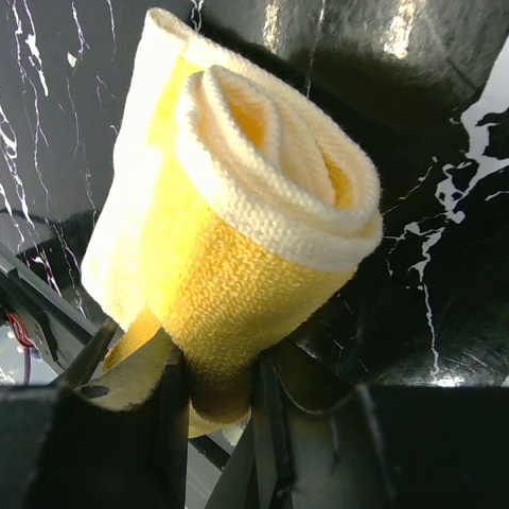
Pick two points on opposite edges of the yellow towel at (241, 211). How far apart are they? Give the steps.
Physical size: about 9.5 cm
Edges: (189, 415), (276, 77)
Apparent size = sqrt((276 - 189)^2 + (415 - 77)^2) = 349 px
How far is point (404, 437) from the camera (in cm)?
3.2
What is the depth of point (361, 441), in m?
0.04
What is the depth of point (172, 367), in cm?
8.9
